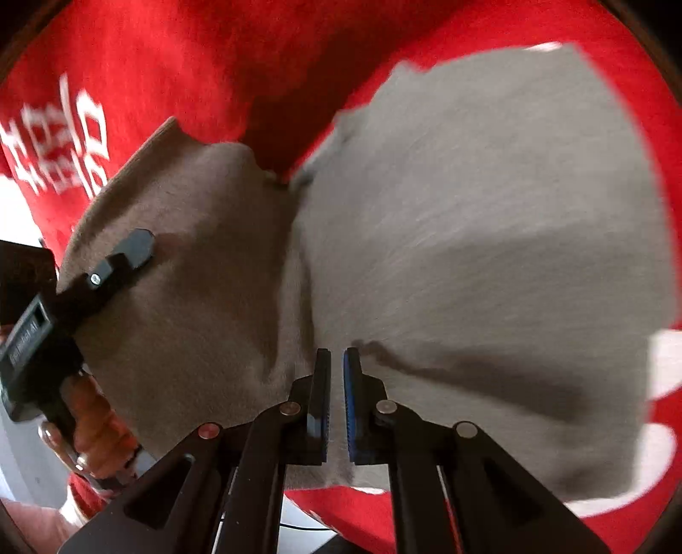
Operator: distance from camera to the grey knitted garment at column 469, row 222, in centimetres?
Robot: 11.0 cm
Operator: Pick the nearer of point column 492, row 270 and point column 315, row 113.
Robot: point column 492, row 270
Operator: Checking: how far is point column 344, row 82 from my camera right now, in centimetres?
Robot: 17.7 cm
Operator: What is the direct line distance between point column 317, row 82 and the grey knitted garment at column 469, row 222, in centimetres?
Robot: 17.3 cm
